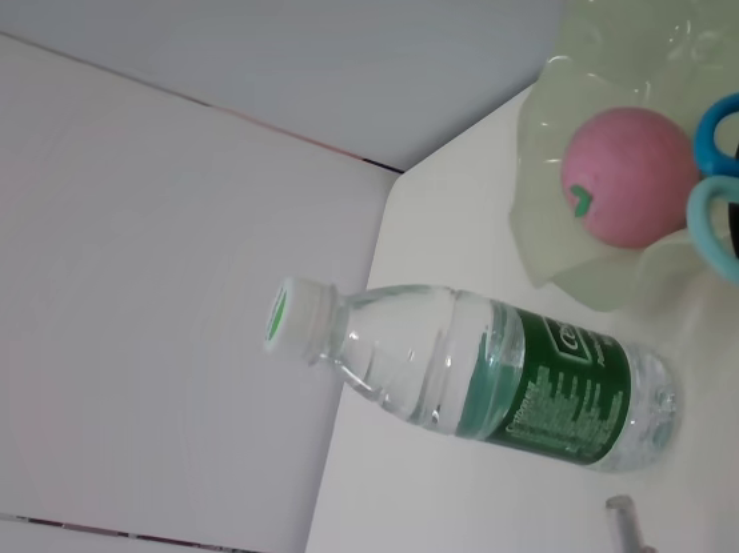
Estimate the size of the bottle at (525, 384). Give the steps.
Actual size ≈ 17.8 cm
Opposite edges: (273, 306), (672, 430)
Apparent size = √((672 - 273)² + (430 - 306)²) = 418 px
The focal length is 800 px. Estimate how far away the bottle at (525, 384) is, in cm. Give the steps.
Depth = focal length · actual size / apparent size = 800 · 17.8 / 418 = 34.1 cm
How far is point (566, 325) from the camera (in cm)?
35.1
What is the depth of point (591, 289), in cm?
35.2
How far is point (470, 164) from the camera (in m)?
0.670
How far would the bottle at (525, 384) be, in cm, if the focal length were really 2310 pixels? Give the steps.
Depth = focal length · actual size / apparent size = 2310 · 17.8 / 418 = 98.4 cm
